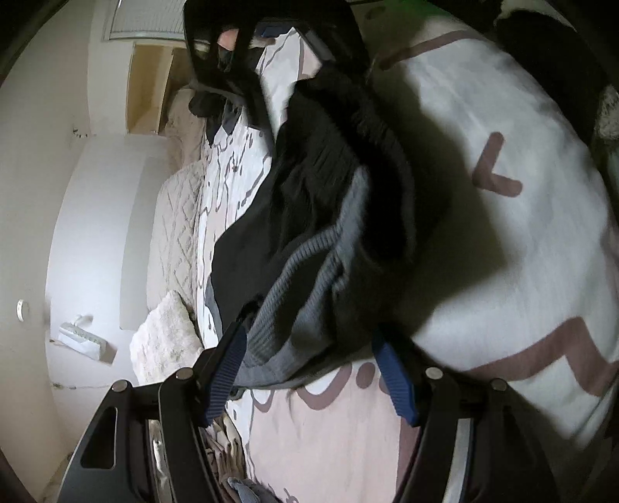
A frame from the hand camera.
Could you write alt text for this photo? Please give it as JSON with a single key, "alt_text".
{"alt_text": "A tilted view past black gripper jaws with blue pads, with a dark, bunched-up piece of fabric on a patterned sheet."}

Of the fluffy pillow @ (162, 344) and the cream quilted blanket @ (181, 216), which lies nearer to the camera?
The fluffy pillow.

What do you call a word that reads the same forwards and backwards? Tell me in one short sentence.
A word that reads the same both ways is called a palindrome.

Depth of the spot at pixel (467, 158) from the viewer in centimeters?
7.1 centimeters.

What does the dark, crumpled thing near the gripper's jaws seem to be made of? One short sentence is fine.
It seems to be made of soft knitted fabric with a ribbed part.

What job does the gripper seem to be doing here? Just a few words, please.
Handling or folding clothing

